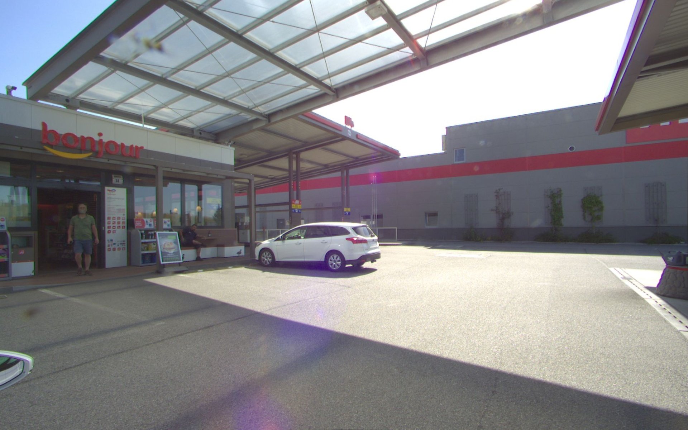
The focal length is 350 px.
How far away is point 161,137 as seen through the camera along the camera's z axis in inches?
478

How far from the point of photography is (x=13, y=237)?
8524 mm

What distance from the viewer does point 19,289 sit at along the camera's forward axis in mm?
7449

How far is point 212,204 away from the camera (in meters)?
16.4

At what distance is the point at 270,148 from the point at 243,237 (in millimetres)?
6138

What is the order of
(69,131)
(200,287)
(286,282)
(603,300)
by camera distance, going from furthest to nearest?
(69,131) → (286,282) → (200,287) → (603,300)

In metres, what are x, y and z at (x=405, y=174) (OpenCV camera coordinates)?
(5.40, -4.00, 31.17)

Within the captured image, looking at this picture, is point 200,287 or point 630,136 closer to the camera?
point 200,287

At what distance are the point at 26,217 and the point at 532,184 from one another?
91.5 ft

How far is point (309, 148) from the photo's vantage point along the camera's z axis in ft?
70.5

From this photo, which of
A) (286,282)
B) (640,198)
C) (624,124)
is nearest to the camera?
(286,282)

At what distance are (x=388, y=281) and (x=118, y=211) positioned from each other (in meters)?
8.50

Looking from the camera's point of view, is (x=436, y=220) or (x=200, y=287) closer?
(x=200, y=287)

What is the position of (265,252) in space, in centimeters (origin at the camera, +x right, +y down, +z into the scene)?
(-269, 103, 1203)

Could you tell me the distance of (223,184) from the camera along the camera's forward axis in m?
14.3

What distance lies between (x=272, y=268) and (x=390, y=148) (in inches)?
605

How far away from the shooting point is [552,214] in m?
25.2

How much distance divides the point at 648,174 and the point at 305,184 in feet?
90.5

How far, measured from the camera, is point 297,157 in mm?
24408

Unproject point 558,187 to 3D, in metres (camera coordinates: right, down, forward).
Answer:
(15.24, -2.30, 25.06)

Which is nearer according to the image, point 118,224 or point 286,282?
point 286,282

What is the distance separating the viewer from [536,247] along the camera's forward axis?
859 inches

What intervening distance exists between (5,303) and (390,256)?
12.6 meters
